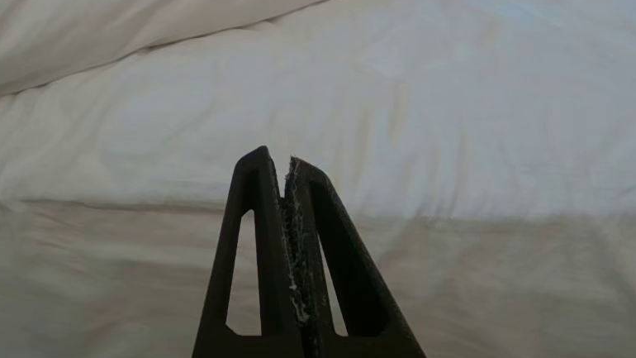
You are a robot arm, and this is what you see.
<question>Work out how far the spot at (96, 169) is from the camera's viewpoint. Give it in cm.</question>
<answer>~35.7 centimeters</answer>
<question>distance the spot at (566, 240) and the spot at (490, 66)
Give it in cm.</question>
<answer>~15.2 centimeters</answer>
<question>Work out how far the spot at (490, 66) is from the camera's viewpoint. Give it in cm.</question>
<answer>~46.2 centimeters</answer>
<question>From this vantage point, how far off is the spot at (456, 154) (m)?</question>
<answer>~0.392 meters</answer>
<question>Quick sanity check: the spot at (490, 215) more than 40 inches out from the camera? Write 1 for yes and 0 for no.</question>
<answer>0</answer>
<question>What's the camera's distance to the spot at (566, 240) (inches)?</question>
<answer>~15.7 inches</answer>
